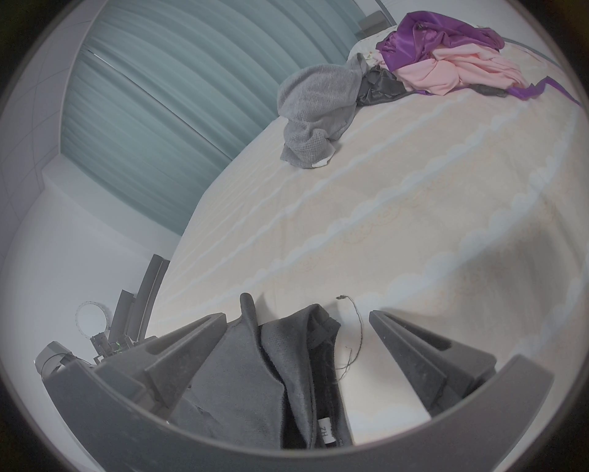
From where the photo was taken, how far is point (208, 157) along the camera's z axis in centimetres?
135.3

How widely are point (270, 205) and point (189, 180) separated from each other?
5.831 ft

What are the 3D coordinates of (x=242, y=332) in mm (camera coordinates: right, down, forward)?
(-50, 93, 136)

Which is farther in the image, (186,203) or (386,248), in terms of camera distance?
(186,203)

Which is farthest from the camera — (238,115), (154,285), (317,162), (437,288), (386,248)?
(154,285)

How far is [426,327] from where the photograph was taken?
2.74 inches

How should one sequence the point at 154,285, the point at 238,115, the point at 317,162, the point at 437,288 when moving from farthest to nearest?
the point at 154,285, the point at 238,115, the point at 317,162, the point at 437,288

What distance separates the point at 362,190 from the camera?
15.5cm

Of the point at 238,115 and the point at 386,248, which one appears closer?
the point at 386,248

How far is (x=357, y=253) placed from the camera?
12.6cm

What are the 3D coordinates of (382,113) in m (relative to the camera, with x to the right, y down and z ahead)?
(0.142, -0.196, 0.197)

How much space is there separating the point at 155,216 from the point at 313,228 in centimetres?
266.3

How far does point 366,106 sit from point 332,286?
1.086 ft

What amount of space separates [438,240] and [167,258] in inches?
107.00

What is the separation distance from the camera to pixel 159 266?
5.909 feet

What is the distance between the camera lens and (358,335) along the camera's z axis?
3.70 inches

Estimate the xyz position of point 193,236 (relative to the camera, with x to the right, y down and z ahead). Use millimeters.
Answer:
(-440, 3, 624)

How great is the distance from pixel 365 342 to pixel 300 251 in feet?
0.346

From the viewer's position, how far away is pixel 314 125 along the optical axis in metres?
0.204

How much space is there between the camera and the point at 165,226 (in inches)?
79.48

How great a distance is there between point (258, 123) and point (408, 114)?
1.368m

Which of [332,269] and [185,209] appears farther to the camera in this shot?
[185,209]

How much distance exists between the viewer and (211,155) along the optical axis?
1.350m
